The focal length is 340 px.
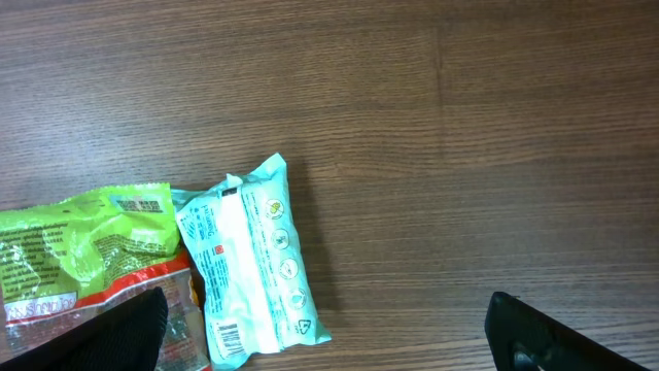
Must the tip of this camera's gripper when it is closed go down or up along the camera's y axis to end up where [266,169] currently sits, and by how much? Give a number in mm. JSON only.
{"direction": "up", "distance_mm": 45}

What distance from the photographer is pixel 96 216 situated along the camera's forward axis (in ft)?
0.73

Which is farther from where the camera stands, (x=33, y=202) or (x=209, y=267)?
(x=33, y=202)

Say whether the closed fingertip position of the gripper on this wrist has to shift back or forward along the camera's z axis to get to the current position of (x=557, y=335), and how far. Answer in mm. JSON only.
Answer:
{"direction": "back", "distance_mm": 27}

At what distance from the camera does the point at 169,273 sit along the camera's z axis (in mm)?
215

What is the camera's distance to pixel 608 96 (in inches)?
9.06

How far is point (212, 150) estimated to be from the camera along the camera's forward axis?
0.24m

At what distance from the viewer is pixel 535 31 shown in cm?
23.2

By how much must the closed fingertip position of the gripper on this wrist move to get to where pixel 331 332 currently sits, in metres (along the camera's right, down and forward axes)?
(0.003, 0.069, 0.139)

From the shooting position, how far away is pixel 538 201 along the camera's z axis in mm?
230

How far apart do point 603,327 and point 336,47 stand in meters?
0.27

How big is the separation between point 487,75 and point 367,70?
0.08m

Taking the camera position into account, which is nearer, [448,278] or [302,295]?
[302,295]

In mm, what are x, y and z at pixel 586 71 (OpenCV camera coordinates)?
(182, -79, 231)

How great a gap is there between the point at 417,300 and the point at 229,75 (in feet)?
0.68

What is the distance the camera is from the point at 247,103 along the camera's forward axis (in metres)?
0.24

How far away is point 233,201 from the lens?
0.677 ft

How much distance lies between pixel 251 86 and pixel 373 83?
0.282 feet

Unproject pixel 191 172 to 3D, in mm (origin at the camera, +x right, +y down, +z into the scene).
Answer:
(-96, -8, 237)

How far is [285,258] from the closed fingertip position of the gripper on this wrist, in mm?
113

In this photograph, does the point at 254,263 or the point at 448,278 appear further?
the point at 448,278

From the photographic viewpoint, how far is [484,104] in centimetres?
23.2

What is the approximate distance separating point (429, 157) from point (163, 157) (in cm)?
18.9

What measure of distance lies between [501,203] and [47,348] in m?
0.24

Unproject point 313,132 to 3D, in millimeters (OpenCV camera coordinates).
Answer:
(-9, -37, 235)
